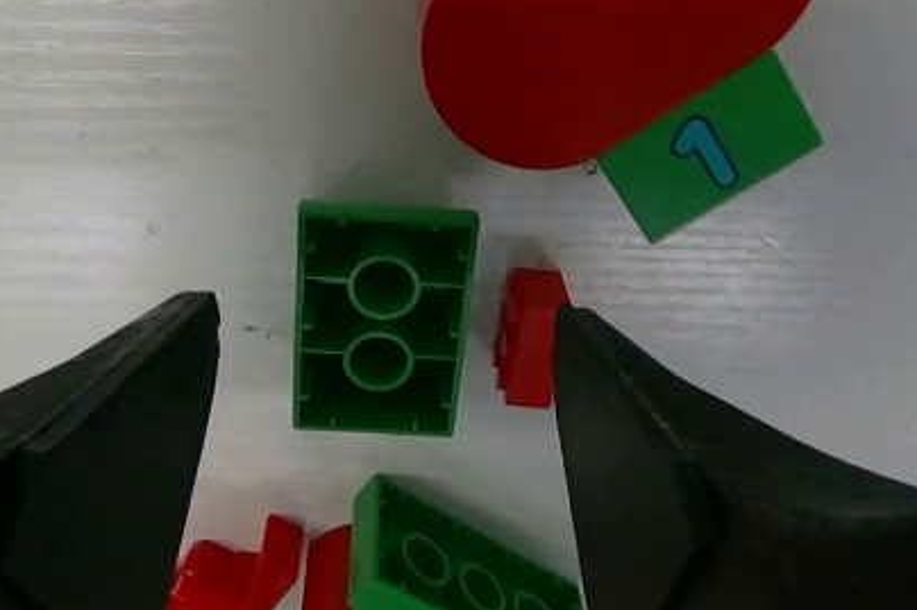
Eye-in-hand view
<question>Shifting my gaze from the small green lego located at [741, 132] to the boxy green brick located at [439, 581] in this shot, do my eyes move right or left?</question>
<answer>left</answer>
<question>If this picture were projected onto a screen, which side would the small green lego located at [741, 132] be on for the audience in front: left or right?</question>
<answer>right</answer>
